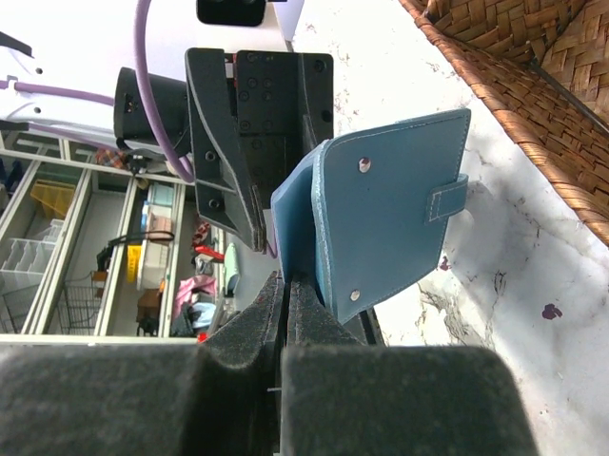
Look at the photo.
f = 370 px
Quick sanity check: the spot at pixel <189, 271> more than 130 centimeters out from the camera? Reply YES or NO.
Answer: YES
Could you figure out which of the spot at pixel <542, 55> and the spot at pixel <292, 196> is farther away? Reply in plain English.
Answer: My answer is the spot at pixel <542, 55>.
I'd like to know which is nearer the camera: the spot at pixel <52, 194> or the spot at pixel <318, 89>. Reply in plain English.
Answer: The spot at pixel <318, 89>, I think.
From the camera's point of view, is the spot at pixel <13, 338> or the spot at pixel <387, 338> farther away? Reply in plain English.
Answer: The spot at pixel <13, 338>.
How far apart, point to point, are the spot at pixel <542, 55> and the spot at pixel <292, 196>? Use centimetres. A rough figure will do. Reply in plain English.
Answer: I'd say 17 centimeters.
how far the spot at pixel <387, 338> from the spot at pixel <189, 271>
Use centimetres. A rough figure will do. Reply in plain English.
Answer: I get 245 centimeters.
